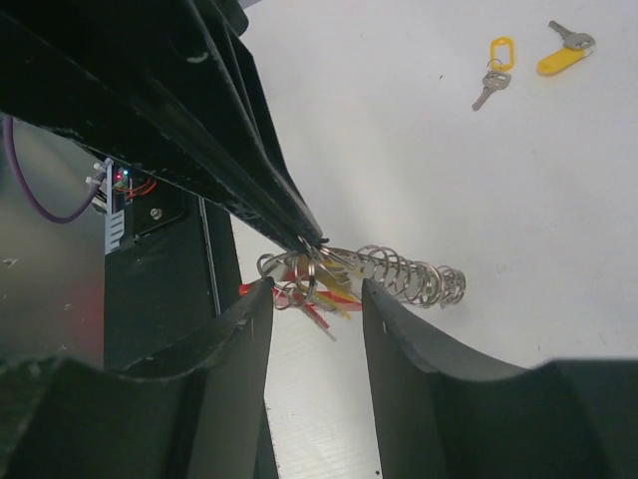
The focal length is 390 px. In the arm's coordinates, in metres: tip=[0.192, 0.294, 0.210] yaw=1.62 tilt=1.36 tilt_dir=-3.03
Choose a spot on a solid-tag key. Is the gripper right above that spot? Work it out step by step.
Solid-tag key: pixel (496, 80)
Going straight down, the gripper lands at: (331, 306)
Gap right in the image ≈ 0.136 m
Gap up in the image ≈ 0.278 m
Image right, in the arm's axes = (cos(yaw), sin(yaw)) = (cos(1.62), sin(1.62)) = (-0.049, 0.999)
Image up, in the arm's axes = (-sin(yaw), cos(yaw)) = (-0.999, -0.049)
Move = gap right · image right + gap up · image up = 0.136 · (-0.049, 0.999) + 0.278 · (-0.999, -0.049) = (-0.284, 0.122) m
Target = tip + move = (0.192, 0.294) + (-0.284, 0.122) = (-0.092, 0.416) m
Distance to move = √((-0.284)² + 0.122²) = 0.309 m
Lined up (within 0.02 m)? 0.309 ≥ 0.02, so no
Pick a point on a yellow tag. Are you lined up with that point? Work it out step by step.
Yellow tag: pixel (501, 49)
Going straight down, the gripper lands at: (331, 306)
Gap right in the image ≈ 0.149 m
Gap up in the image ≈ 0.319 m
Image right, in the arm's axes = (cos(yaw), sin(yaw)) = (cos(1.62), sin(1.62)) = (-0.049, 0.999)
Image up, in the arm's axes = (-sin(yaw), cos(yaw)) = (-0.999, -0.049)
Move = gap right · image right + gap up · image up = 0.149 · (-0.049, 0.999) + 0.319 · (-0.999, -0.049) = (-0.326, 0.133) m
Target = tip + move = (0.192, 0.294) + (-0.326, 0.133) = (-0.134, 0.427) m
Distance to move = √((-0.326)² + 0.133²) = 0.352 m
Lined up (within 0.02 m)? 0.352 ≥ 0.02, so no
